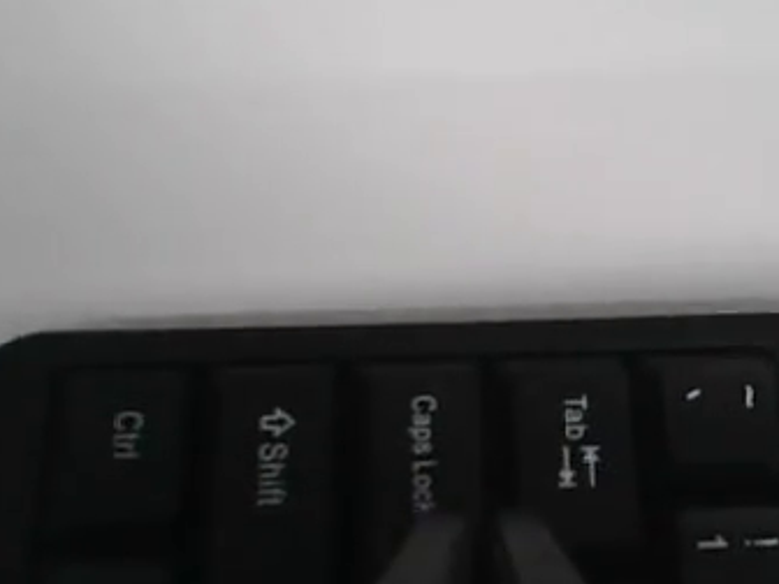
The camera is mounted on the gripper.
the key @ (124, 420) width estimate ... 0.7 inches.
